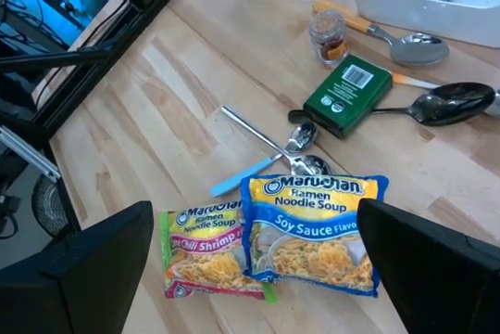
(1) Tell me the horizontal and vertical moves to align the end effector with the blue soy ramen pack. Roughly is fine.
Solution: 6 centimetres to the right / 12 centimetres down
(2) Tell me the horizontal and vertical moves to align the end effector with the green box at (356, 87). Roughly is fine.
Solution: 12 centimetres to the right / 2 centimetres up
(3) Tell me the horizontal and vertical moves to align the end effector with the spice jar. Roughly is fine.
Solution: 9 centimetres to the right / 8 centimetres up
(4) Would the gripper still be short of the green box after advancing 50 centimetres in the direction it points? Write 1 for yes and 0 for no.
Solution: 0
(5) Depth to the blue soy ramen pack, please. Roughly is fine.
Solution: Around 29 centimetres
